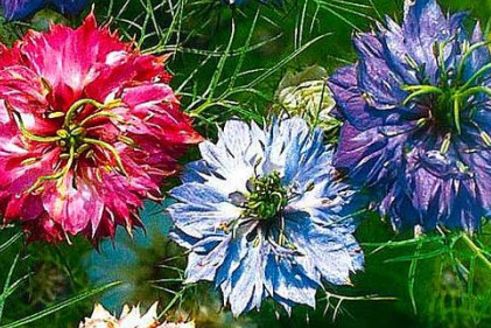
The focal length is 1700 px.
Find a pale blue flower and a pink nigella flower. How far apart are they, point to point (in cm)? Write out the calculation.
Pale blue flower: pixel (267, 215), depth ~ 31.6 cm
Pink nigella flower: pixel (75, 132), depth ~ 31.5 cm
Difference in the image plane ~ 3.9 cm
Depth difference = 31.6 - 31.5 = 0.1 cm
Total distance = sqrt(difference in the image plane**2 + depth difference**2) = sqrt(3.9**2 + 0.1**2) = 3.9 cm
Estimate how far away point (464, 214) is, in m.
0.32
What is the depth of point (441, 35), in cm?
32.3
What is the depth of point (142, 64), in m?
0.32
